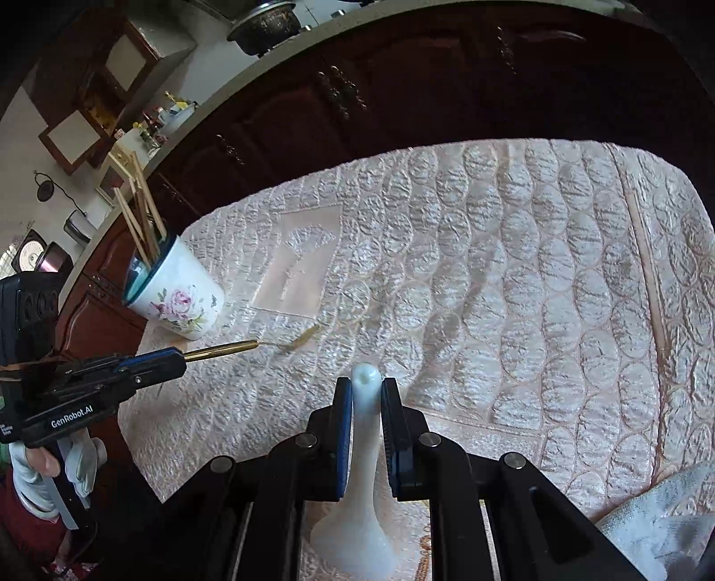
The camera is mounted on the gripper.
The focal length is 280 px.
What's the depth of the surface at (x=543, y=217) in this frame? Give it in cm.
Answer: 17.5
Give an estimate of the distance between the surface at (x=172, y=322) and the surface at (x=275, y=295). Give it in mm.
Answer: 149
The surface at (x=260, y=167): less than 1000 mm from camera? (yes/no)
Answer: yes
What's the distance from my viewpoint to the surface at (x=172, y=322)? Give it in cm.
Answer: 29.3
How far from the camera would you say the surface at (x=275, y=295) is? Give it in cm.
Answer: 29.2
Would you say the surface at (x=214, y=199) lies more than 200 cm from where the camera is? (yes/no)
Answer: no
